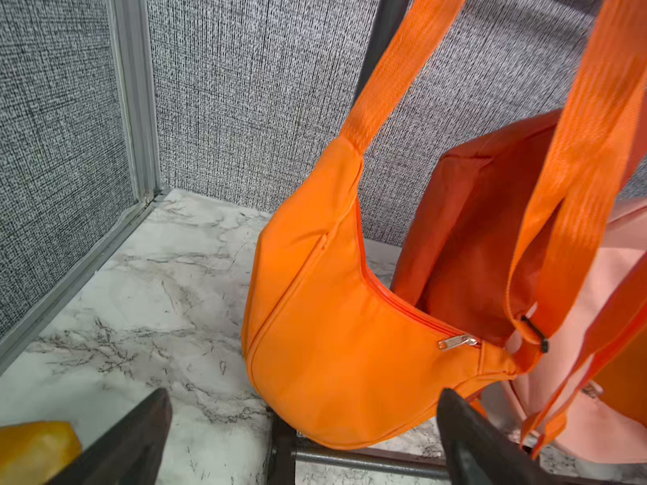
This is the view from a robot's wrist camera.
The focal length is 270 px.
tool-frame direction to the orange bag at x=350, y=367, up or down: Down.
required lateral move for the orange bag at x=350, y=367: Right.
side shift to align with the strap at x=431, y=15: Right 60 mm.
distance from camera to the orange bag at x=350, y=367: 259 mm.
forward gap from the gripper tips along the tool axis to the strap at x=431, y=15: 90 mm.
